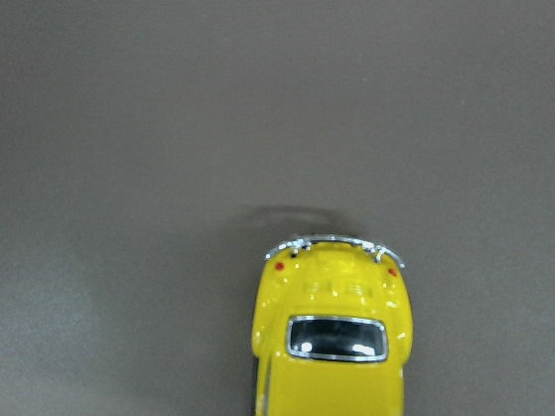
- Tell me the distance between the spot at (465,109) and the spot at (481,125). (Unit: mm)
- 9 millimeters
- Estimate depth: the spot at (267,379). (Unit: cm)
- 12.2 centimeters
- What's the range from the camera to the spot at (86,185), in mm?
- 177 millimeters
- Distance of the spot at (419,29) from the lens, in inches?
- 6.7 inches
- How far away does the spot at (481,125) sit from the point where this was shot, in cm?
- 17.2 centimeters
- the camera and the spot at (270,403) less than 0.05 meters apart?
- No
